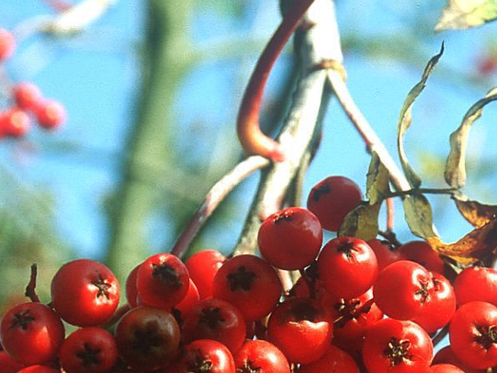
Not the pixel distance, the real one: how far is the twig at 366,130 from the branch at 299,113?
1.1 centimetres
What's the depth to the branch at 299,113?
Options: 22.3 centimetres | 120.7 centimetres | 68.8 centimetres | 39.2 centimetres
22.3 centimetres
